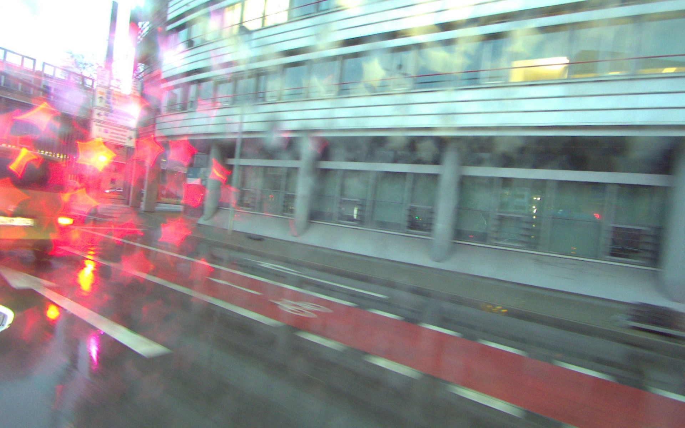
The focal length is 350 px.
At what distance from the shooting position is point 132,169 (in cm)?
2096

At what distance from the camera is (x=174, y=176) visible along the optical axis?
22.1 meters

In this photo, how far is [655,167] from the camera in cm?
973

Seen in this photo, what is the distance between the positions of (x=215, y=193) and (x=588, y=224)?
15.7 m

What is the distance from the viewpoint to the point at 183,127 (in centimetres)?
2184

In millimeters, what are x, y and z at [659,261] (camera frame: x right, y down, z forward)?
(8593, 997, 9604)

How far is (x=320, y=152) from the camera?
15.2m

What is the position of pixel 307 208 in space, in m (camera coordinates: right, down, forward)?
(-1.55, -0.60, 14.65)

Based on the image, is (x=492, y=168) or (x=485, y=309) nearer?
(x=485, y=309)

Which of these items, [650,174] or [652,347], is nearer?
[652,347]

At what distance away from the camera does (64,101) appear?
18540 millimetres

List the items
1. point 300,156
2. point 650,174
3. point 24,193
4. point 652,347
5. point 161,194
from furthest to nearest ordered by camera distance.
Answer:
point 161,194 → point 300,156 → point 650,174 → point 652,347 → point 24,193

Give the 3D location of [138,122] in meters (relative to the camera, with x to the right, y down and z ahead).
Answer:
(-12.14, -5.73, 20.79)

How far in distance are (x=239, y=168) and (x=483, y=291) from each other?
13032mm

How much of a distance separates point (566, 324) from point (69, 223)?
9.97m

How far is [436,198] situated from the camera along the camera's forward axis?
1274cm

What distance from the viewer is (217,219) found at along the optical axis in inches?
694

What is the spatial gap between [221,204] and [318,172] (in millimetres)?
6327

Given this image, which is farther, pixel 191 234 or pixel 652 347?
pixel 191 234

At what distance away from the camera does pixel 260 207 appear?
1694 centimetres

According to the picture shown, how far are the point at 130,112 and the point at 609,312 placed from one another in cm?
2390

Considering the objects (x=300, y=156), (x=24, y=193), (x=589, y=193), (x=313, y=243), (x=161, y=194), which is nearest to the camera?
(x=24, y=193)

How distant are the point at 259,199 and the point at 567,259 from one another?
12662mm
